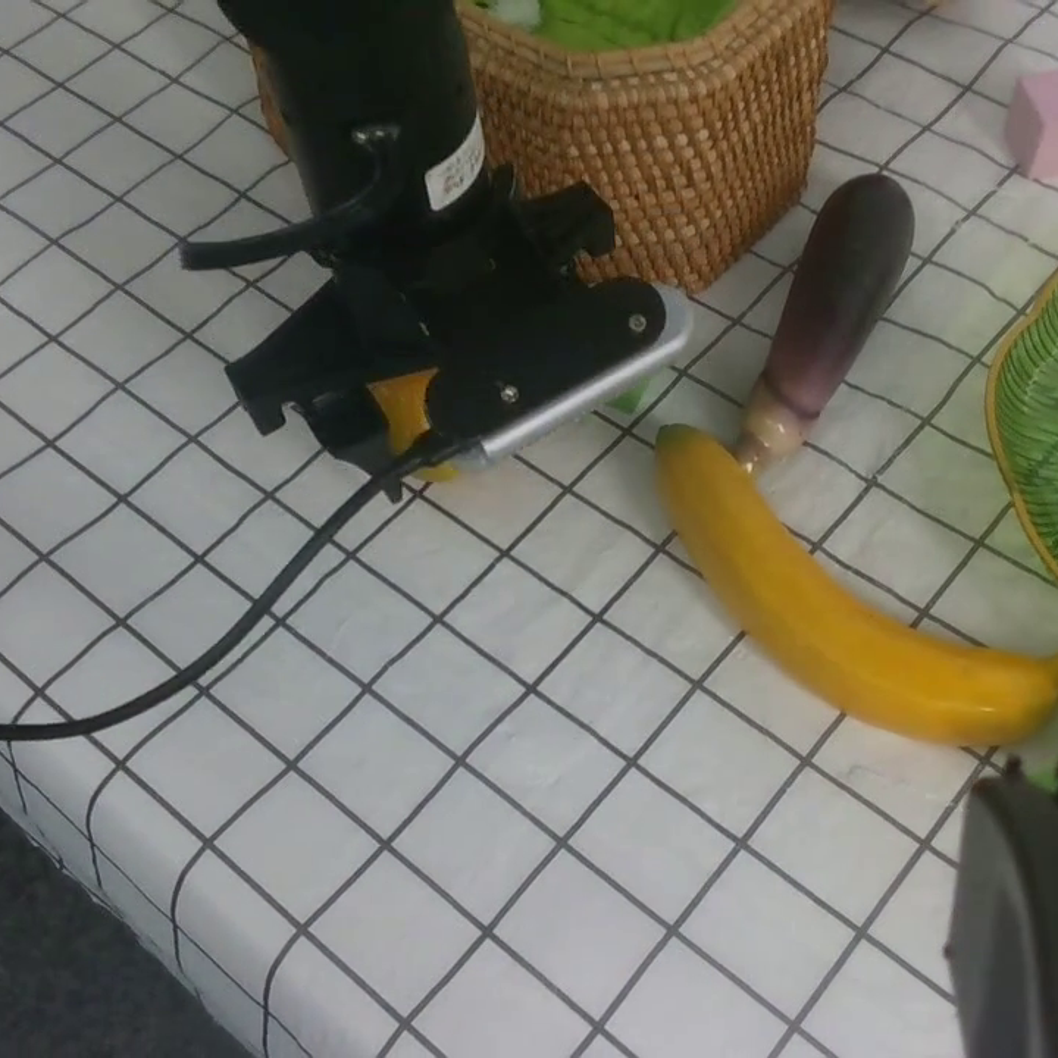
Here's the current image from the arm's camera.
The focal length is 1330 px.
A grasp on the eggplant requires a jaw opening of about 3.7 cm.
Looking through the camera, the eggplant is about 56.9 cm away.
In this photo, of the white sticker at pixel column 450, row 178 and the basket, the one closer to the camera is the white sticker.
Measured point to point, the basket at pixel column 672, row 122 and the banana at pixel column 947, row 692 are 24.1 cm apart.
